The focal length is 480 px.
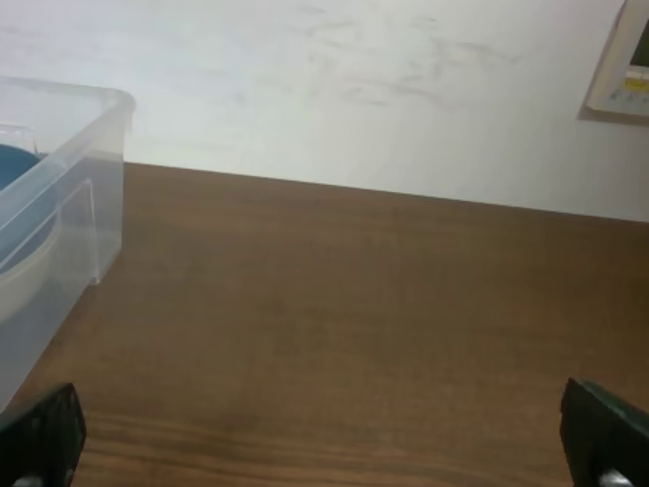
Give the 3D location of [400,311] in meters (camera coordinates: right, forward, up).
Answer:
(0.065, 0.411, -0.058)

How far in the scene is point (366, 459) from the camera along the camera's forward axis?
11.14 inches

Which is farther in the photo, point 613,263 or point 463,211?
point 463,211

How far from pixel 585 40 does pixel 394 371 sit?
45.2 centimetres

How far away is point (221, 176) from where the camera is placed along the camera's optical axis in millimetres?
603

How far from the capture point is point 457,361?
36.7cm

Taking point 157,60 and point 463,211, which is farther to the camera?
point 463,211

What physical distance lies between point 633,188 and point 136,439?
662 mm

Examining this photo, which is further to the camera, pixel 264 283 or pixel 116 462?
pixel 264 283

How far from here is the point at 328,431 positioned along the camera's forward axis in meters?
0.29

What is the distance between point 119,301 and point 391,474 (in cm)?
23.9

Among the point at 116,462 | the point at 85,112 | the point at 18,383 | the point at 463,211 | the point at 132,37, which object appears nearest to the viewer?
the point at 116,462

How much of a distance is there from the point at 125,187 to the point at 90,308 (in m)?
0.22

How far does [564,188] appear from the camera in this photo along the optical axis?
0.64 m

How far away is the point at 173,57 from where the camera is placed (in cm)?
54.6

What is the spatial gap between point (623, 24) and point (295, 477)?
1.892 feet

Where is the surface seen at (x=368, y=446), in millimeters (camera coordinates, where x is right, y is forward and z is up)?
(26, 291, -123)

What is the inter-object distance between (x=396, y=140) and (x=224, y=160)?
8.70 inches

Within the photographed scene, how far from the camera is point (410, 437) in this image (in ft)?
0.99

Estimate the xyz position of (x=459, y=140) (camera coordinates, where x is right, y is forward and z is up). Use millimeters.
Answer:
(170, 603, 131)

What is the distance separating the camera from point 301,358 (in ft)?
1.14

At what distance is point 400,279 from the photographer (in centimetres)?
45.4

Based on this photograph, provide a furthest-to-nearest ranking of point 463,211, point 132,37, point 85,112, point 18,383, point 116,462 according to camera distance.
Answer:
1. point 463,211
2. point 132,37
3. point 85,112
4. point 18,383
5. point 116,462
